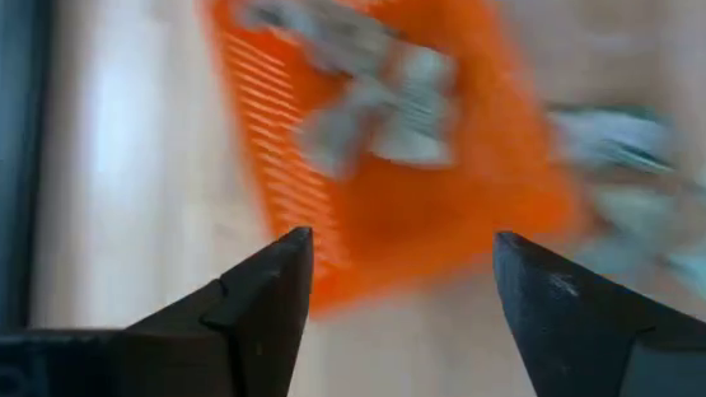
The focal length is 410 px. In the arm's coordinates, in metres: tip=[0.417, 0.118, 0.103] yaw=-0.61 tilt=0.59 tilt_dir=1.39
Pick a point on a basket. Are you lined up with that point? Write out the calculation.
Basket: at (405, 222)
Going straight down, the gripper lands at: (439, 253)
Offset right in the image ≈ -0.021 m
Offset up in the image ≈ 0.016 m
Image right, in the arm's axes = (cos(yaw), sin(yaw)) = (cos(-0.61), sin(-0.61)) = (0.820, -0.573)
Image up, in the arm's axes = (-sin(yaw), cos(yaw)) = (0.573, 0.820)
Move = offset right · image right + offset up · image up = -0.021 · (0.820, -0.573) + 0.016 · (0.573, 0.820) = (-0.008, 0.025) m
New position = tip + move = (0.417, 0.118) + (-0.008, 0.025) = (0.409, 0.143) m
Distance to move = √((-0.008)² + 0.025²) = 0.026 m
Lined up (within 0.02 m)? 0.026 ≥ 0.02, so no
